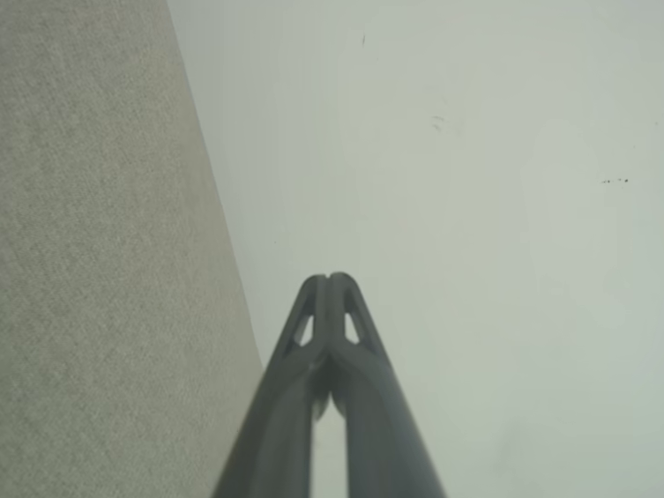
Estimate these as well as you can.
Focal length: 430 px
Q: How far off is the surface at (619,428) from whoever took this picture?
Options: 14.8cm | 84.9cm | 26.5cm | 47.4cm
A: 84.9cm
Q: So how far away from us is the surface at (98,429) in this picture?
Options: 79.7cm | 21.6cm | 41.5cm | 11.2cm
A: 21.6cm
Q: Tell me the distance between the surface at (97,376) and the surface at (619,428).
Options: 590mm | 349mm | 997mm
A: 997mm
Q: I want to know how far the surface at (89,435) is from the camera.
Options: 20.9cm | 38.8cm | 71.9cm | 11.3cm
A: 20.9cm
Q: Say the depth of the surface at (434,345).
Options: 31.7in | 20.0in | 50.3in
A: 31.7in
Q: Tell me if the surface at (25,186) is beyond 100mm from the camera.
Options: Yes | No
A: Yes
